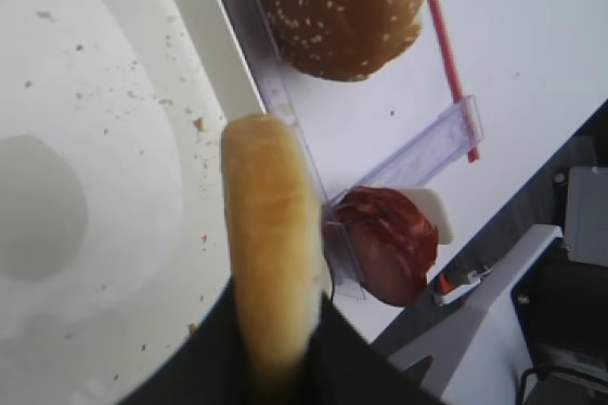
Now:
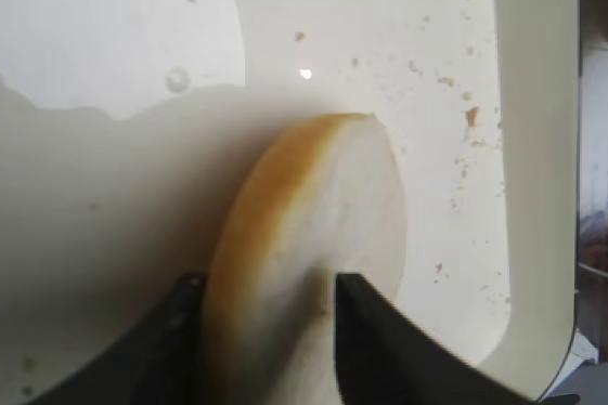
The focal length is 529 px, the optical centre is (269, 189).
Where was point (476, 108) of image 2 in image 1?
[201, 118]
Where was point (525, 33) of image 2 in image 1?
[216, 62]
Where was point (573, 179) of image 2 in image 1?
hidden
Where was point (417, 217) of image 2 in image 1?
[172, 200]
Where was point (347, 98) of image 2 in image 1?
[80, 120]
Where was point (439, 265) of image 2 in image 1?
[204, 237]
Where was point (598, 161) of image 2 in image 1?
[339, 148]
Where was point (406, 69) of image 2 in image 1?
[127, 97]
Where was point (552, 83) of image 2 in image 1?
[243, 93]
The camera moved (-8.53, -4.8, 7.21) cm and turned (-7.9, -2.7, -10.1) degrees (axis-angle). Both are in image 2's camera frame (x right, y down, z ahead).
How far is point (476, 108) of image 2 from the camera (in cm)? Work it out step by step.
In image 1: (201, 118)
Lens distortion: small
Corrected for the turn = (201, 118) rotated by (7.9, 2.7, 10.1) degrees = (245, 34)
Shift in x = 245 − 476 = -231 px
Pixels from centre = 245 − 269 = -24 px
Depth = (focal length × move right − pixels from centre × move ahead) / shift = (529 × (-8.53) − (-24) × 7.21) / (-231) = (-4512.37 − (-173.04)) / (-231) = -4339.33 / (-231) = 18.8 cm
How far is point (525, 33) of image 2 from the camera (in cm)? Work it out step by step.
In image 1: (216, 62)
Lens distortion: small
Corrected for the turn = (216, 62) rotated by (7.9, 2.7, 10.1) degrees = (270, -23)
Shift in x = 270 − 525 = -255 px
Pixels from centre = 270 − 269 = 1 px
Depth = (focal length × move right − pixels from centre × move ahead) / shift = (529 × (-8.53) − 1 × 7.21) / (-255) = (-4512.37 − 7.21) / (-255) = -4519.58 / (-255) = 17.7 cm
